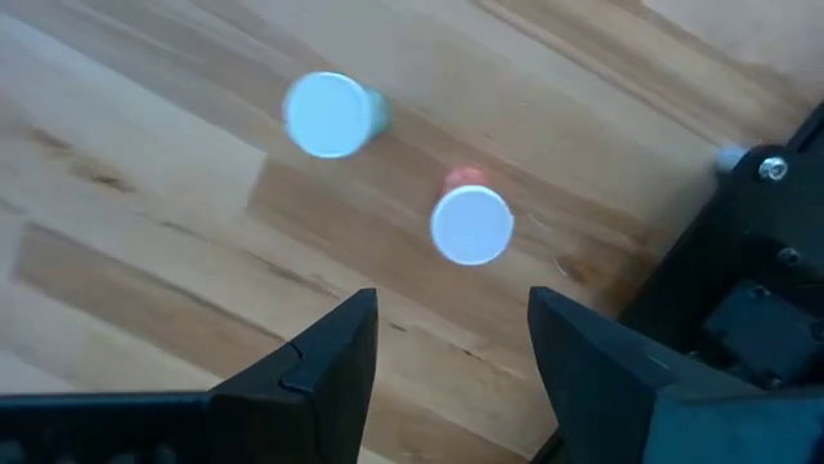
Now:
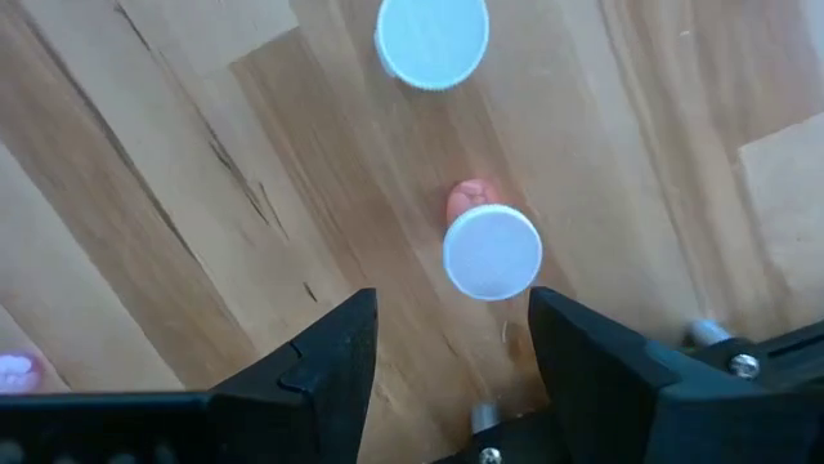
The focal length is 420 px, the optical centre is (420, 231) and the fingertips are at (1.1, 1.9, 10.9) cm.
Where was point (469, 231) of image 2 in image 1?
[446, 217]
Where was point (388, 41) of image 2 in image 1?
[309, 143]
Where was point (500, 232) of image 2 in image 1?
[468, 207]
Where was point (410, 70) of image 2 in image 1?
[334, 149]
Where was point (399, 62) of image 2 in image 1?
[325, 149]
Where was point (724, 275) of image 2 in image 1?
[711, 104]
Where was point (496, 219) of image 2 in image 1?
[461, 201]
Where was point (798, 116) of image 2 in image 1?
out of view
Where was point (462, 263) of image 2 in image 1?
[457, 243]
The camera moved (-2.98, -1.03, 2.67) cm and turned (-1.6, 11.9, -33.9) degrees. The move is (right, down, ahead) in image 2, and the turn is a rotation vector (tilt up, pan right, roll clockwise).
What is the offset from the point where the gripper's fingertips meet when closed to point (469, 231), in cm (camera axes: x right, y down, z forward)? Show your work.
Match in image 1: (446, 217)
Lens distortion: small
Corrected for the turn = (446, 217) rotated by (1.6, -11.9, 33.9) degrees = (370, 197)
Parallax in x = 370 - 469 = -99 px
Pixels from centre = 370 - 420 = -50 px
Depth = (focal length × move right - pixels from centre × move ahead) / parallax = (420 × (-2.98) - (-50) × 2.67) / (-99) = (-1251.6 - (-133.5)) / (-99) = -1118.1 / (-99) = 11.3 cm
Right of the camera = (x - centre x) × depth / focal length = (469 - 420) × 11.3 / 420 = 1.3 cm
Down from the camera = (y - centre y) × depth / focal length = (231 - 231) × 11.3 / 420 = 0.0 cm
Offset = (right, down, depth) - fingertips = (1.3, 0.0, 11.3) - (1.1, 1.9, 10.9) = (0.2, -1.9, 0.4) cm
Would the fingertips close on that exact spot? maybe
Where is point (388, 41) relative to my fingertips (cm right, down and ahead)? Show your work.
Match in image 1: (309, 143)
Lens distortion: small
Corrected for the turn = (309, 143) rotated by (1.6, -11.9, 33.9) degrees = (292, 48)
Parallax in x = 292 - 388 = -96 px
Pixels from centre = 292 - 420 = -128 px
Depth = (focal length × move right - pixels from centre × move ahead) / parallax = (420 × (-2.98) - (-128) × 2.67) / (-96) = (-1251.6 - (-341.76)) / (-96) = -909.84 / (-96) = 9.5 cm
Right of the camera = (x - centre x) × depth / focal length = (388 - 420) × 9.5 / 420 = -0.7 cm
Down from the camera = (y - centre y) × depth / focal length = (41 - 231) × 9.5 / 420 = -4.3 cm
Offset = (right, down, depth) - fingertips = (-0.7, -4.3, 9.5) - (1.1, 1.9, 10.9) = (-1.8, -6.2, -1.4) cm
Would the fingertips close on that exact spot? no
